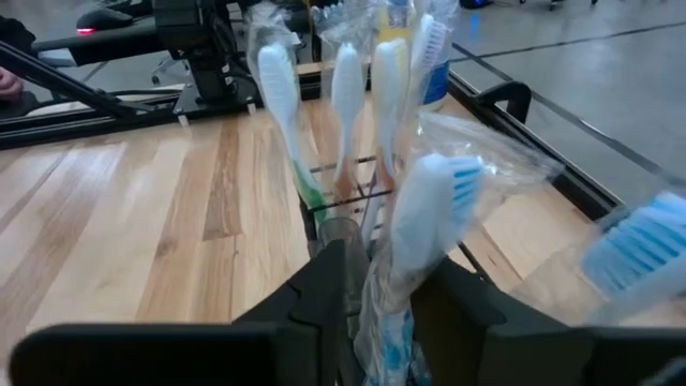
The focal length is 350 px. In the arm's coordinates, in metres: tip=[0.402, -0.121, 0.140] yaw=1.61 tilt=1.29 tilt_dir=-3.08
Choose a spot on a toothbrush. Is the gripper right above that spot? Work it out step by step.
Toothbrush: at (277, 75)
Going straight down, the gripper lands: below the picture
Gap right in the picture ≈ -0.035 m
Gap up in the picture ≈ 0.070 m
Picture right, in the arm's axes = (cos(yaw), sin(yaw)) = (cos(1.61), sin(1.61)) = (-0.039, 0.999)
Picture up, in the arm's axes = (-sin(yaw), cos(yaw)) = (-0.999, -0.039)
Move = gap right × picture right + gap up × picture up = -0.035 × (-0.039, 0.999) + 0.070 × (-0.999, -0.039) = (-0.069, -0.038) m
Target = tip + move = (0.402, -0.121) + (-0.069, -0.038) = (0.333, -0.159) m
Length of the move = √((-0.069)² + (-0.038)²) = 0.079 m
Lined up (within 0.02 m)? 0.079 ≥ 0.02, so no
